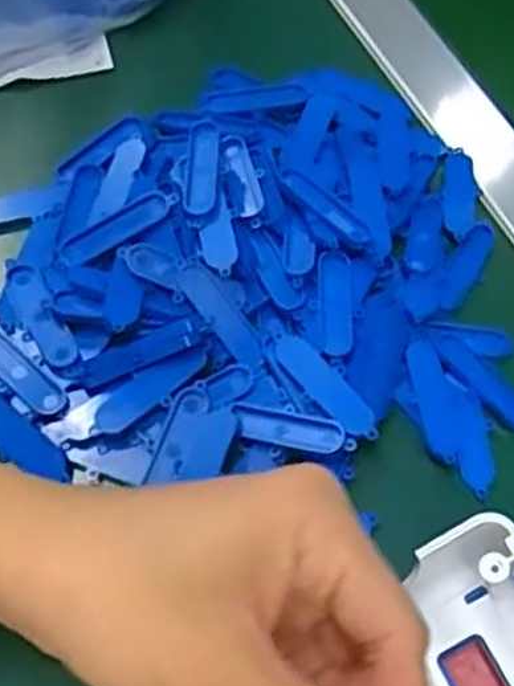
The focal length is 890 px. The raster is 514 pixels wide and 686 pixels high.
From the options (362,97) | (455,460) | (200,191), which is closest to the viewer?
(455,460)

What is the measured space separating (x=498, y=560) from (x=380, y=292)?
0.497 ft

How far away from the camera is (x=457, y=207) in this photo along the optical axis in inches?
16.58

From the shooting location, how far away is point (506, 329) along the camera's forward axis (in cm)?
39.5

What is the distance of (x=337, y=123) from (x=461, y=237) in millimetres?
85

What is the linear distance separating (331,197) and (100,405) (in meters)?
0.140

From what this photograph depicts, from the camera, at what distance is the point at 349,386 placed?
1.185ft

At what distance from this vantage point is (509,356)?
389 millimetres

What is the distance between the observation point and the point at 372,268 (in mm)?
392

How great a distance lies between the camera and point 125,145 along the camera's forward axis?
430 millimetres

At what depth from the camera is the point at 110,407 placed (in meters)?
0.370

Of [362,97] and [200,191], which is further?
[362,97]

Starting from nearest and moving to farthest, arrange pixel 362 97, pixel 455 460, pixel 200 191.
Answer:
pixel 455 460 → pixel 200 191 → pixel 362 97

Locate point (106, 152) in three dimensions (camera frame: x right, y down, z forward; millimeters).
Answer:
(-72, -93, 439)

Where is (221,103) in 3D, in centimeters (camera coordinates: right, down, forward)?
(-1.7, -12.1, 45.0)

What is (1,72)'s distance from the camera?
17.46 inches

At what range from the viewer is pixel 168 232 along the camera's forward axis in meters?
0.392

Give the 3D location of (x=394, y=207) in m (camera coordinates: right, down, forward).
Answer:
(0.065, -0.064, 0.416)

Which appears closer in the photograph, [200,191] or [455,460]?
[455,460]

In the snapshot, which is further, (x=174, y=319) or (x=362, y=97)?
(x=362, y=97)

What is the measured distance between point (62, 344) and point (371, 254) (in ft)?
0.454

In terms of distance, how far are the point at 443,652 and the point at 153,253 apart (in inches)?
7.84

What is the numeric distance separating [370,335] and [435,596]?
0.115 m
